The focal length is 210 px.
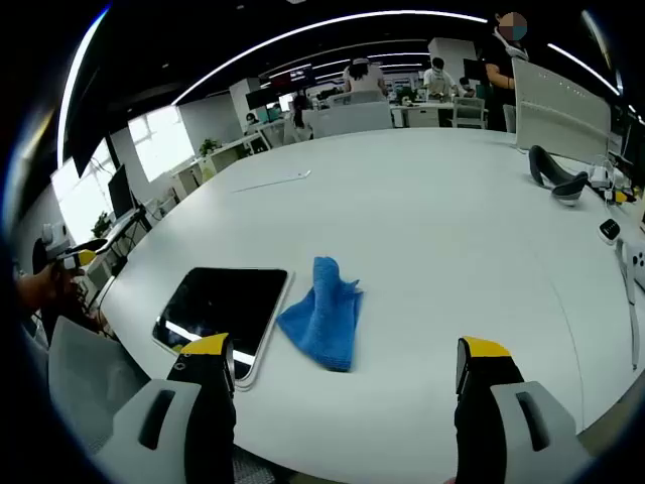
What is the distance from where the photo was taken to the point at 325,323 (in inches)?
7.54

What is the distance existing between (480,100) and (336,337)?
315.8 centimetres

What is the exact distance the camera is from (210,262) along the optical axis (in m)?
0.35

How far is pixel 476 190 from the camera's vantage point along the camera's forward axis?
0.35 meters

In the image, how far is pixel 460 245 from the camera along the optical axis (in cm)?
25.0

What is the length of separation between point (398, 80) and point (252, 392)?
20.459 ft

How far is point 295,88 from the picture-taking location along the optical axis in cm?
219.1

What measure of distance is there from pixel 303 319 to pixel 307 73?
284.6cm

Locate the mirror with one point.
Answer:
(224,306)

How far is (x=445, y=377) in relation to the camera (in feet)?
0.45

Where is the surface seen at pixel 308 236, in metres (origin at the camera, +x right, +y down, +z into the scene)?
(-0.042, -0.014, 0.341)

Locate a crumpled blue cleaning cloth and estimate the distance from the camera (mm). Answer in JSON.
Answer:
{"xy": [323, 315], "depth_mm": 196}

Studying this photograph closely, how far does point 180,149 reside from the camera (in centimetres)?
368.8

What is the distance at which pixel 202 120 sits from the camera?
3.87 meters

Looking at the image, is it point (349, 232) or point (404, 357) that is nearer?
point (404, 357)

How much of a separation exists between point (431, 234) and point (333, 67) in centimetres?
599.6

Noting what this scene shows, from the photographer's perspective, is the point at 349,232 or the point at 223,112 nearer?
the point at 349,232

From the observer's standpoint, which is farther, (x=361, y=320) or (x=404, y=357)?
(x=361, y=320)

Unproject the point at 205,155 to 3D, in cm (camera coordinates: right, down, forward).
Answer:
(-261.0, -179.9, 340.1)

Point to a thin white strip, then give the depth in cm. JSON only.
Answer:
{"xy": [272, 182], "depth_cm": 62.4}
